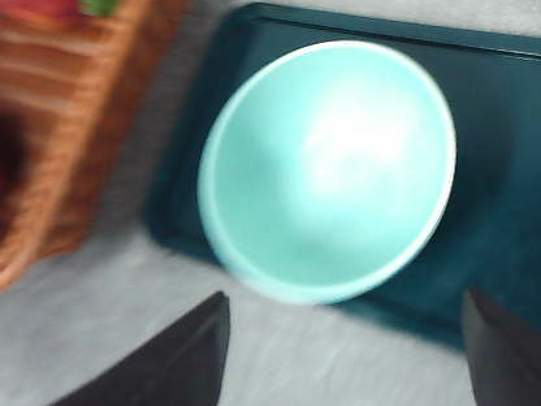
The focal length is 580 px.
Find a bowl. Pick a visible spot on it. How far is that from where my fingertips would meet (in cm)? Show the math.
Where the fingertips would meet: at (347, 309), depth: about 12.3 cm
Bowl: at (325, 167), depth: about 32.1 cm
Forward = object depth - fingertip depth = 32.1 - 12.3 = 19.8 cm
Right of the fingertips: about -1.1 cm
Down from the fingertips: about -3.0 cm
Total distance = sqrt(forward^2 + right^2 + down^2) = sqrt(19.8^2 + (-1.1)^2 + (-3.0)^2) = 20.1 cm
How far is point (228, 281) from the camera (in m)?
0.328
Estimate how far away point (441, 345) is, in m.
0.275
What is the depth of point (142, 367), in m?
0.090
